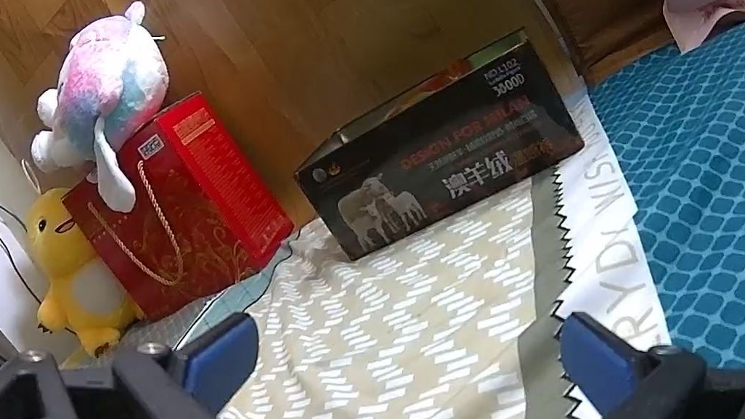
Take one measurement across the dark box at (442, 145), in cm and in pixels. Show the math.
True size ~ 20.1 cm
Edges: (317, 211), (554, 87)
Apparent size = sqrt((554 - 317)**2 + (211 - 87)**2) = 267 px
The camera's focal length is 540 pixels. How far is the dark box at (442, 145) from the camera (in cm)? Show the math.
Distance from the camera = focal length * true size / apparent size = 540 * 20.1 / 267 = 40.7 cm
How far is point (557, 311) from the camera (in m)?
0.22
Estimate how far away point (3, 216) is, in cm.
79.7
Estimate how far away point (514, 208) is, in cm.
34.6
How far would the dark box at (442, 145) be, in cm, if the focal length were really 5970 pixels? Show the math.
Distance from the camera = focal length * true size / apparent size = 5970 * 20.1 / 267 = 449.4 cm
